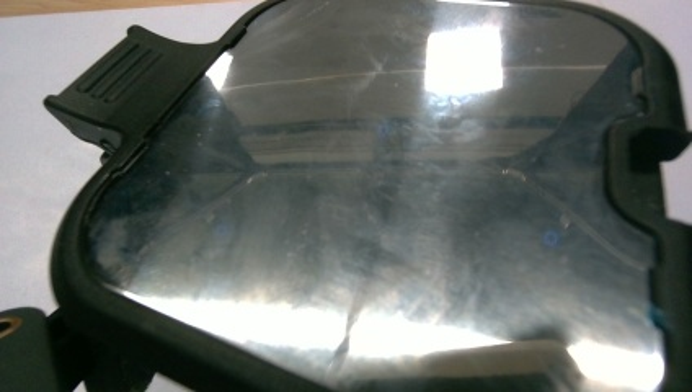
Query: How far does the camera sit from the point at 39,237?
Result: About 15.9cm.
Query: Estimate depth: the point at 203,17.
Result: About 25.9cm.
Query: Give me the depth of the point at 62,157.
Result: About 18.8cm.
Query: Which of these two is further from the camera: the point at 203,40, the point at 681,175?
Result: The point at 203,40.
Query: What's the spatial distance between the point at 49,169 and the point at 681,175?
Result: About 29.0cm.
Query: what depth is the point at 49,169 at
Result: About 18.4cm.
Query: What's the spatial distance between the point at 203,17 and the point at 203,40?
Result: About 3.3cm.
